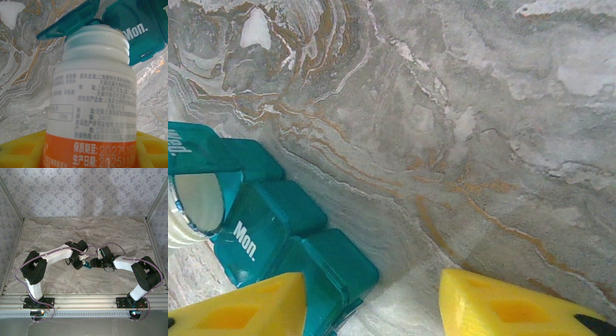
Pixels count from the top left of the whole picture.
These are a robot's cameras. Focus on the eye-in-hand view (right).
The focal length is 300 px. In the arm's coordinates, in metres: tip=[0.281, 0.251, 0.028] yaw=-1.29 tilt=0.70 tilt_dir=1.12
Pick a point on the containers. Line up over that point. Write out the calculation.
Containers: at (270, 225)
Where the gripper would land: (393, 272)
Error right in the image ≈ -0.035 m
Error up in the image ≈ 0.017 m
Image right, in the arm's axes = (cos(yaw), sin(yaw)) = (cos(-1.29), sin(-1.29)) = (0.277, -0.961)
Image up, in the arm's axes = (-sin(yaw), cos(yaw)) = (0.961, 0.277)
Move = error right * image right + error up * image up = -0.035 * (0.277, -0.961) + 0.017 * (0.961, 0.277) = (0.007, 0.038) m
Target = tip + move = (0.281, 0.251) + (0.007, 0.038) = (0.288, 0.289) m
Length of the move = sqrt(0.007^2 + 0.038^2) = 0.039 m
Lined up before the move (within 0.02 m)? 0.039 >= 0.02, so no
